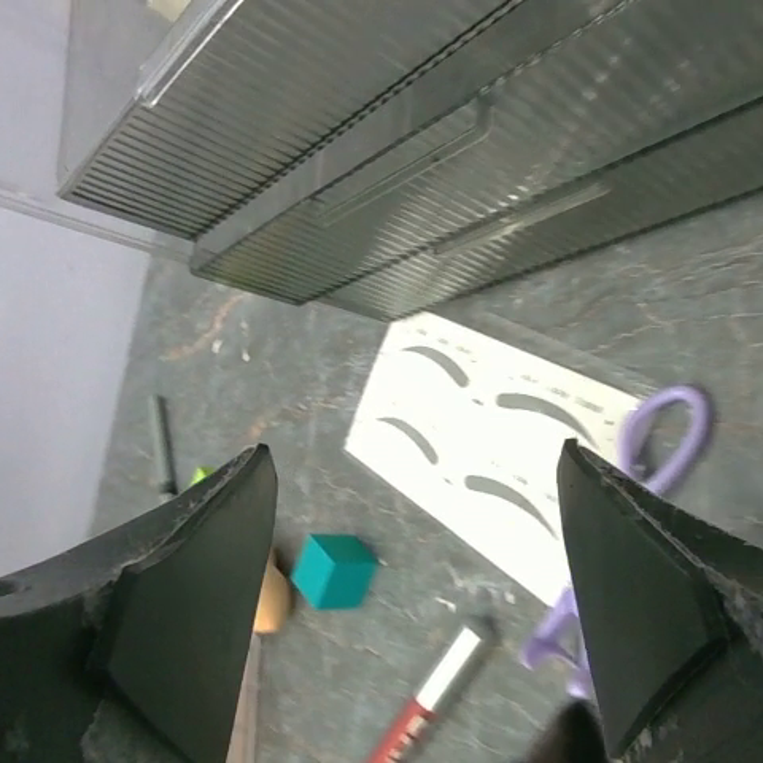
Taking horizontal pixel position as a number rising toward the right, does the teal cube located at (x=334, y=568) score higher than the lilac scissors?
no

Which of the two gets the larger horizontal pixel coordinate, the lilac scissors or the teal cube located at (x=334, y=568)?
the lilac scissors

